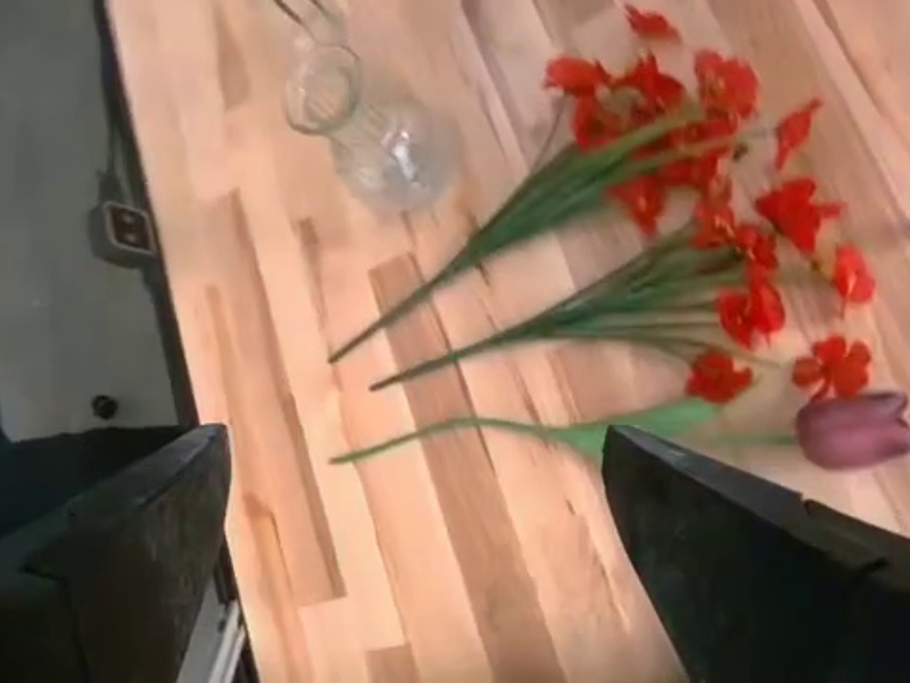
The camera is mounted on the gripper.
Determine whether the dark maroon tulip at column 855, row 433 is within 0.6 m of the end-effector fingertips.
Yep
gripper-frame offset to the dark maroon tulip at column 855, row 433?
Right: 0.228 m, down: 0.091 m, forward: 0.170 m
